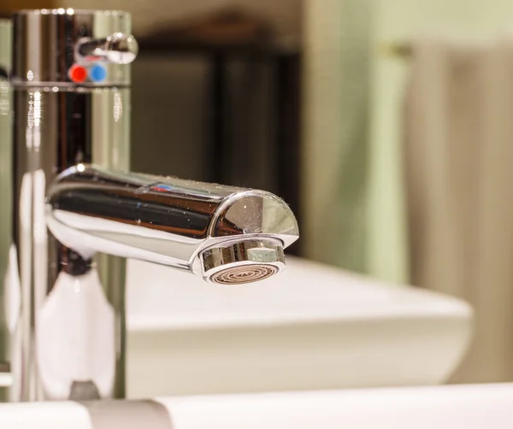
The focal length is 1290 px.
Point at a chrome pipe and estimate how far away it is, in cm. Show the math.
Pixel: (101, 210)
Edge pixels: (84, 12), (121, 395)
Span in pixels = √((121 - 84)² + (395 - 12)²) = 385 px
Physical span ≈ 15.0 cm
Depth = focal length · physical span / span in pixels = 1290 · 15.0 / 385 = 50.3 cm
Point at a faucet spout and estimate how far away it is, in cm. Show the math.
Pixel: (171, 222)
Edge pixels: (46, 202), (292, 241)
Span in pixels = √((292 - 46)² + (241 - 202)²) = 249 px
Physical span ≈ 8.5 cm
Depth = focal length · physical span / span in pixels = 1290 · 8.5 / 249 = 44.0 cm
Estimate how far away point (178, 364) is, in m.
0.623
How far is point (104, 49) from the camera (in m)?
0.490
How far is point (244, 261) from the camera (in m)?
0.421
